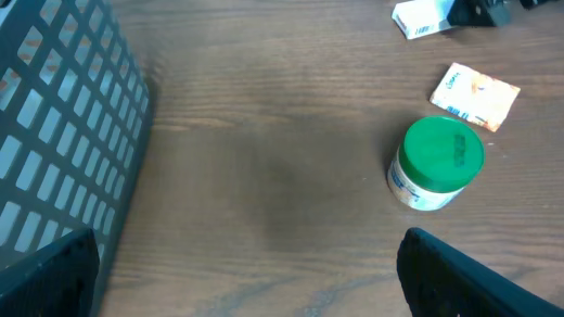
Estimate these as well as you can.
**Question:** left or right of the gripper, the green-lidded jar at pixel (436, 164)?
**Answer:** Pretty sure it's right.

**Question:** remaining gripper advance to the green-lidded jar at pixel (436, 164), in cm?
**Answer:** 19 centimeters ahead.

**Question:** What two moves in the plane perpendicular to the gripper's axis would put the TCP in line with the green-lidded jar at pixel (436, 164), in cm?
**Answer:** It's 16 centimeters right and 9 centimeters down.

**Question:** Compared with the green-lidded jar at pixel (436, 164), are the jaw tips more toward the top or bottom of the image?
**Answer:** The jaw tips are nearer the bottom of the image than the green-lidded jar at pixel (436, 164).

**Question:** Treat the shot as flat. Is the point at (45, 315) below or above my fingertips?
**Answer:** The point at (45, 315) appears below the fingertips in the shot.

